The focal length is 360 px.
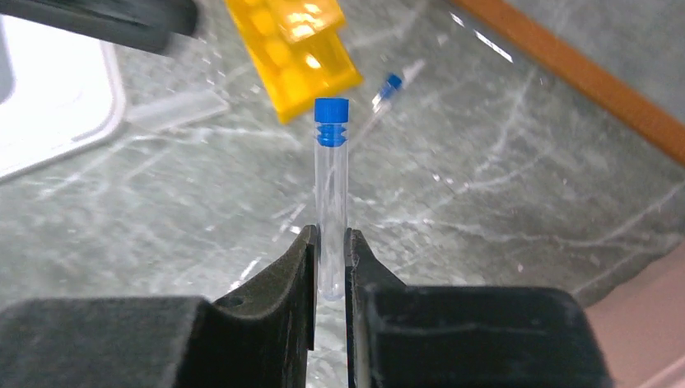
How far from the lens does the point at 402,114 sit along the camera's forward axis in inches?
11.59

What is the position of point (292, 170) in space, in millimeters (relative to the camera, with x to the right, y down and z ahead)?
(-42, -19, 302)

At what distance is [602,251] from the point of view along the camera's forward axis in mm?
262

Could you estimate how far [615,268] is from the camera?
0.851ft

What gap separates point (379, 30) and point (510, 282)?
23.2 centimetres

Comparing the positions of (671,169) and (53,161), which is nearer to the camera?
(671,169)

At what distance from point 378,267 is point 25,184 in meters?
0.388

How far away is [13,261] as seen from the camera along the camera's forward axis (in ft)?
1.083

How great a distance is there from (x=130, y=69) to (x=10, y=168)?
0.471 ft

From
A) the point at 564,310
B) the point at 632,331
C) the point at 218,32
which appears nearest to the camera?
the point at 564,310

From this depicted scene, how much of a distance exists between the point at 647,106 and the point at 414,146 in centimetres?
16.5

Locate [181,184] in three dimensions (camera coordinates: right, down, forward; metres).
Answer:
(-0.141, -0.009, 0.315)

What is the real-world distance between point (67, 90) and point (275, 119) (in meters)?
0.193

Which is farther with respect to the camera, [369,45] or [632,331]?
[369,45]

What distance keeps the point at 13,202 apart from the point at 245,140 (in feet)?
0.761

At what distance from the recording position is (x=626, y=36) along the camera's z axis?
0.275m

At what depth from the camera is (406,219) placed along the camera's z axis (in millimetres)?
285

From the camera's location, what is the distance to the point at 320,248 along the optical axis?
0.150 m

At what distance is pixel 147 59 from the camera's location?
1.086 feet

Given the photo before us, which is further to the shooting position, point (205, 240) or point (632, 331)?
point (205, 240)

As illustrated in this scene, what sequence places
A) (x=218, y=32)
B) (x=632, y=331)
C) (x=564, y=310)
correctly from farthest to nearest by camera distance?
(x=218, y=32)
(x=632, y=331)
(x=564, y=310)

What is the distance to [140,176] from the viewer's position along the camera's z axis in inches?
12.64

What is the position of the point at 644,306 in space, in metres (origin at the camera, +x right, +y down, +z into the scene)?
(0.171, 0.064, 0.198)
